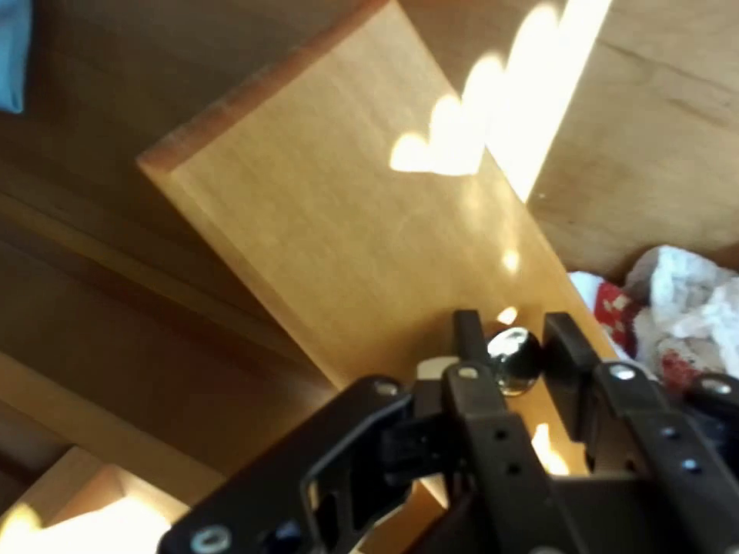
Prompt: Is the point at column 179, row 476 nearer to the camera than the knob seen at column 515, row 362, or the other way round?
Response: The knob seen at column 515, row 362.

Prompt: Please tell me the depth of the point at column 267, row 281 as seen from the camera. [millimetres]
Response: 150 millimetres.

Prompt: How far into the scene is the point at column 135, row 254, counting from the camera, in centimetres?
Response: 46.4 centimetres.

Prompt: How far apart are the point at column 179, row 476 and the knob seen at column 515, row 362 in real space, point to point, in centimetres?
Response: 16.8 centimetres.

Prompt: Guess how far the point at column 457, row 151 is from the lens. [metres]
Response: 0.154 metres.

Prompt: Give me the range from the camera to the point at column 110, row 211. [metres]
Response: 0.444 metres.

